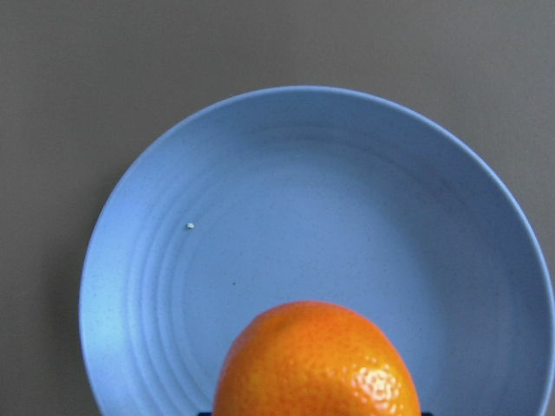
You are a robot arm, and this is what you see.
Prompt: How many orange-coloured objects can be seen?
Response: Just one.

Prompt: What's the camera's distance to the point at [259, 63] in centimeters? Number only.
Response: 22.6

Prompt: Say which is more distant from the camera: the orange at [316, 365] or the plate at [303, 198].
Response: plate

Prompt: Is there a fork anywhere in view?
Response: No, there isn't.

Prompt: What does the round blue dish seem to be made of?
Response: It seems to be made of plastic.

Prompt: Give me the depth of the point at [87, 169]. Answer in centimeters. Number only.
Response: 24.7

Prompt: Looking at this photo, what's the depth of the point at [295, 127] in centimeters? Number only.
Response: 20.4

